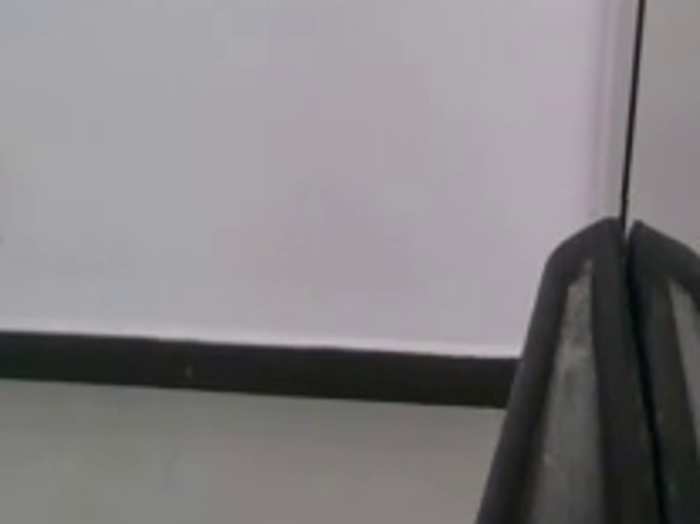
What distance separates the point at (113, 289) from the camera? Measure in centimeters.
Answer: 98.3 cm
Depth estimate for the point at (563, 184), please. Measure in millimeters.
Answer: 819 mm
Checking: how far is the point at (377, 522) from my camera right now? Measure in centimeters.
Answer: 92.8 cm
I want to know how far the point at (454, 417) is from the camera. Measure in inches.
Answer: 39.1 in
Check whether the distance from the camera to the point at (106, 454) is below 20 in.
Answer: no
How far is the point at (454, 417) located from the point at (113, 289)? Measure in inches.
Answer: 12.4 in
